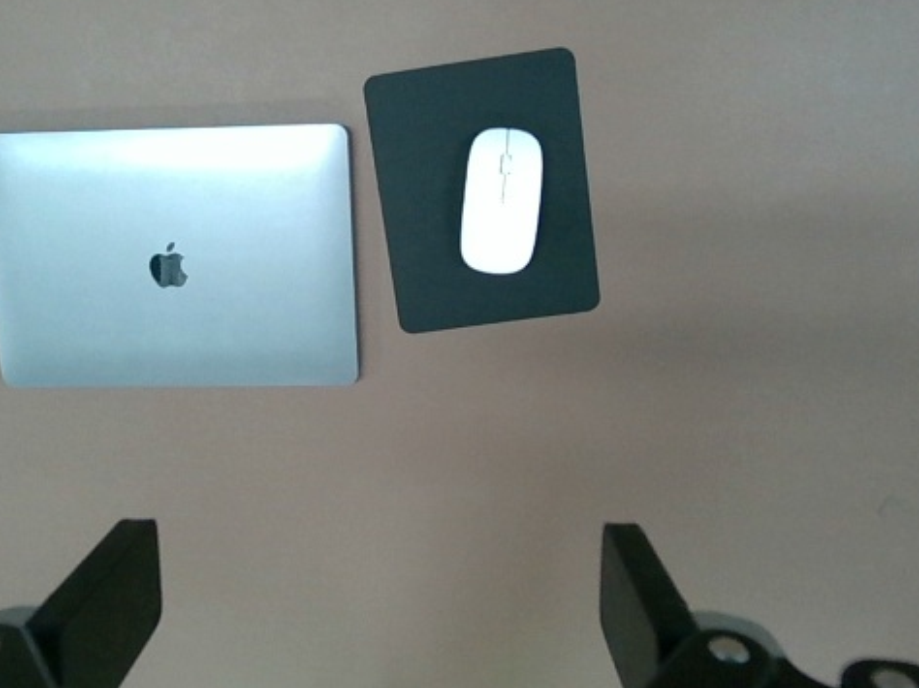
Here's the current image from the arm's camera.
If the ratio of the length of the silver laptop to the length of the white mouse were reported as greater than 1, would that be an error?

no

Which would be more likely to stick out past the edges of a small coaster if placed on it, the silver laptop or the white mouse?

the silver laptop

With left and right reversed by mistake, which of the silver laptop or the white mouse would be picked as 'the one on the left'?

the white mouse

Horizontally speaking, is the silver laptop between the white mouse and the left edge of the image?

yes

